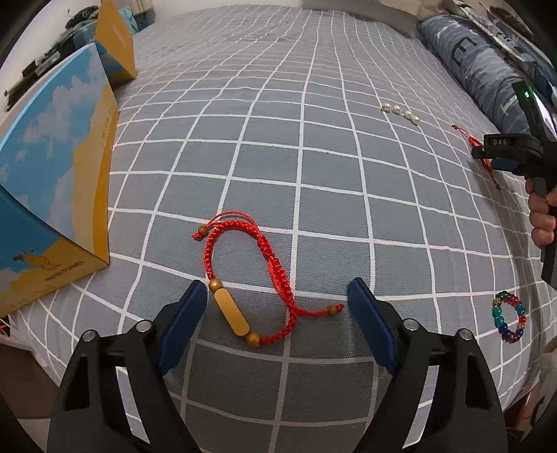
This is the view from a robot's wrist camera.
Relative to the camera, the point at (446,127) is deeper than the point at (235,354) by 12.4 centimeters.
Between the point at (353,218) and the point at (146,321), the more distant from the lens is the point at (353,218).
Ranking the point at (439,321) and the point at (111,225) by depth, the farther comes out as the point at (111,225).
Judging by eye, the point at (310,249) is 12.6 centimeters from the camera.
The straight-line distance between the point at (146,321) and the point at (439,321) is 16.6 centimeters.
The distance separating the point at (310,249) and the point at (111,225) is roughly 15.4 centimeters.
